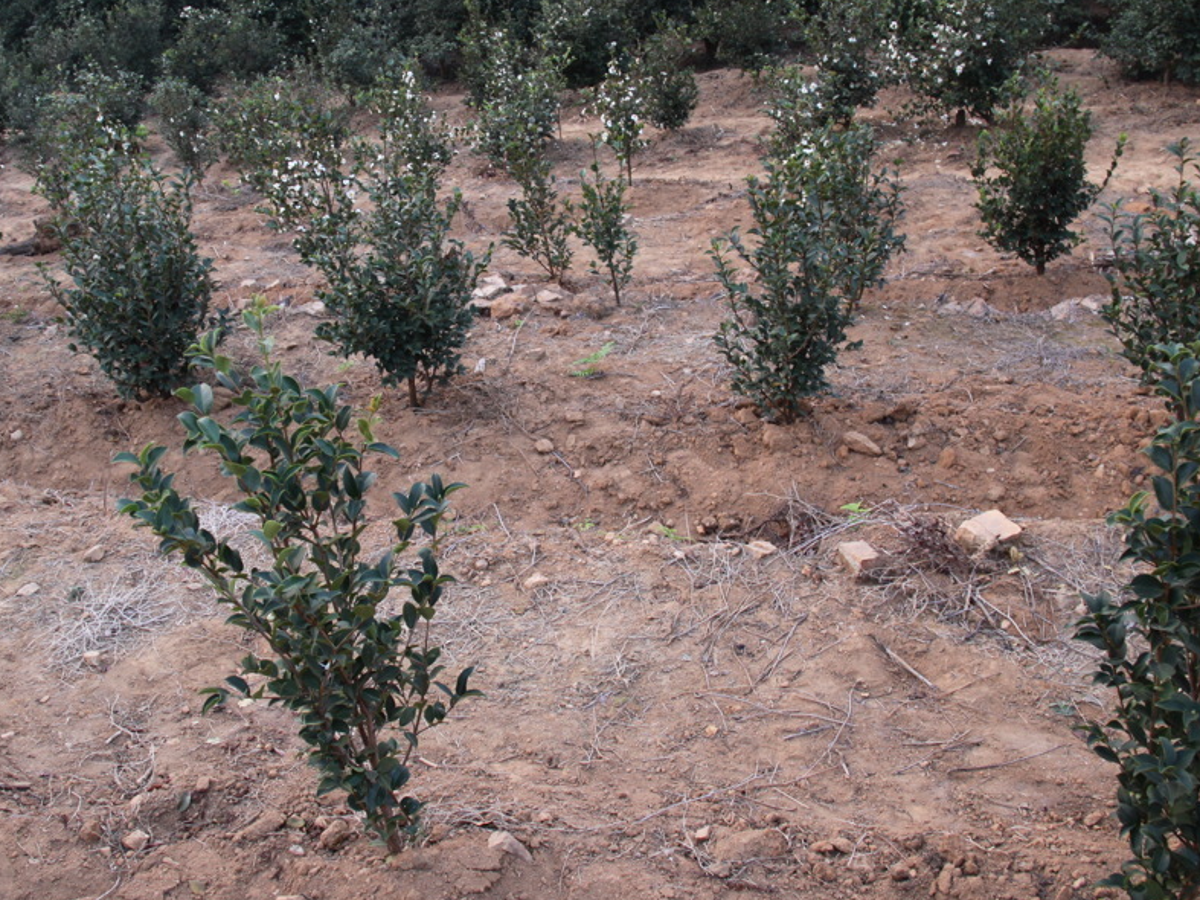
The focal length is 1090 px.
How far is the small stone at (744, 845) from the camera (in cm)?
271.9
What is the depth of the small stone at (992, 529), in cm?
392.6
